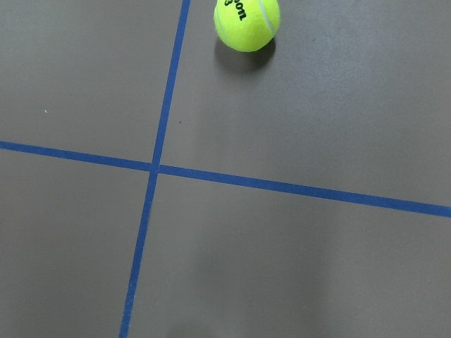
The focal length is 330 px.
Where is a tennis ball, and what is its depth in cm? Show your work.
Location: (246, 24)
Endpoints: (215, 26), (278, 26)
Size in pixels = 278 - 215 = 63 px
Actual size: about 6.5 cm
Depth = focal length * actual size / size in pixels = 330 * 6.5 / 63 = 34.0 cm
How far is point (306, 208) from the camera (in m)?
0.341
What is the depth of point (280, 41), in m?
0.367
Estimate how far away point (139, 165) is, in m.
0.381
